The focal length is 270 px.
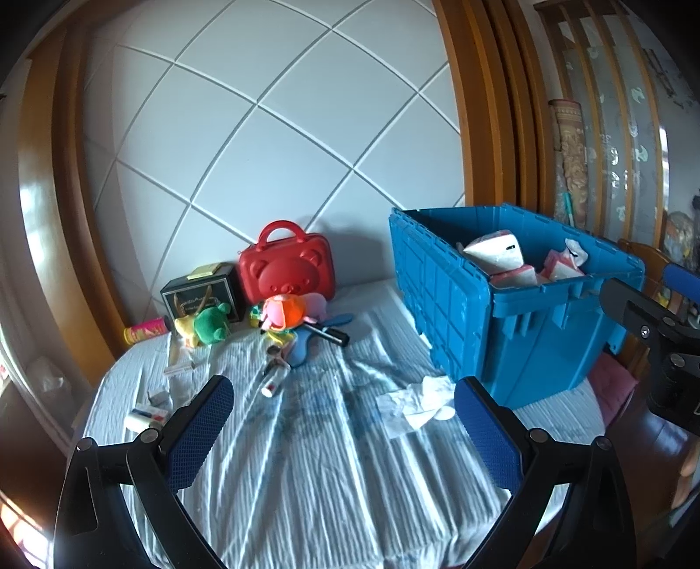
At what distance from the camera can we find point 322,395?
1.784 feet

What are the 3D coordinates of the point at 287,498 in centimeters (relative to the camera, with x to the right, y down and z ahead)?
(-9.2, 31.7, 33.7)

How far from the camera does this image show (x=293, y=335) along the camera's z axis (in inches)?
29.73

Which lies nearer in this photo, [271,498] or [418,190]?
[271,498]

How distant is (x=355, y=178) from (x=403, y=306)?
0.46 m

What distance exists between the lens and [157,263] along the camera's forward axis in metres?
0.84

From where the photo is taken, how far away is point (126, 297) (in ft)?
2.81

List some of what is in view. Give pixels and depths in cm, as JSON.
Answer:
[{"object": "red bear case", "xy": [286, 274], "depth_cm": 79.2}]

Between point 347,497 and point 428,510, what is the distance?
12.4 cm

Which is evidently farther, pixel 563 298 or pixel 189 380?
pixel 189 380

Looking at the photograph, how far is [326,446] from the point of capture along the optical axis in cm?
42.7

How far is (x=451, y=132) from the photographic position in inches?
33.15

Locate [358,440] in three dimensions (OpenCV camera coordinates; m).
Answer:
(0.023, 0.250, 0.432)

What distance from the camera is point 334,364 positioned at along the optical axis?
630 mm

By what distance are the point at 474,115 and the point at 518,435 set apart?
104.5 centimetres

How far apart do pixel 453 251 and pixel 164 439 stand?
0.37 metres

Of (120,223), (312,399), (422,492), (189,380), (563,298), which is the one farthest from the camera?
(120,223)

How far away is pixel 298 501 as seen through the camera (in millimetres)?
331
